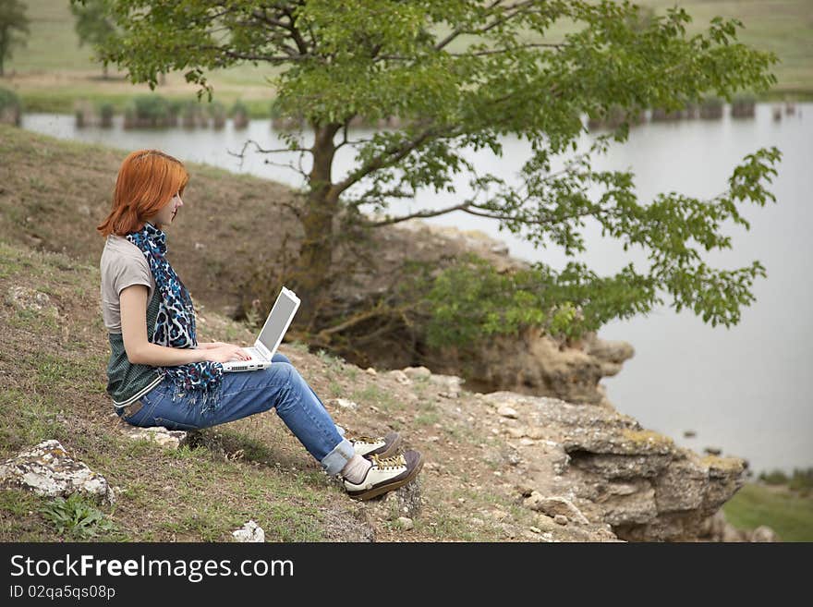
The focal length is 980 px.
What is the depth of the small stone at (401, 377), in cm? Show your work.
Edges: (393, 370), (409, 384)
True size ≈ 17.8 cm
Size in pixels = sqrt((409 - 393)^2 + (384 - 370)^2) = 21 px
Depth = focal length * true size / size in pixels = 980 * 17.8 / 21 = 830.7 cm
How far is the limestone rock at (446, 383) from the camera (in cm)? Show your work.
Edges: (430, 380), (462, 383)
True size ≈ 27.5 cm
Size in pixels = sqrt((462 - 430)^2 + (383 - 380)^2) = 32 px
Depth = focal length * true size / size in pixels = 980 * 27.5 / 32 = 842.2 cm
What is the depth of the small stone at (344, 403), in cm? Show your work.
Edges: (332, 400), (357, 407)
True size ≈ 18.3 cm
Size in pixels = sqrt((357 - 332)^2 + (407 - 400)^2) = 26 px
Depth = focal length * true size / size in pixels = 980 * 18.3 / 26 = 689.8 cm
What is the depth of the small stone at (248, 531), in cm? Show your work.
Edges: (231, 534), (265, 535)
True size ≈ 14.9 cm
Size in pixels = sqrt((265 - 231)^2 + (535 - 534)^2) = 34 px
Depth = focal length * true size / size in pixels = 980 * 14.9 / 34 = 429.5 cm
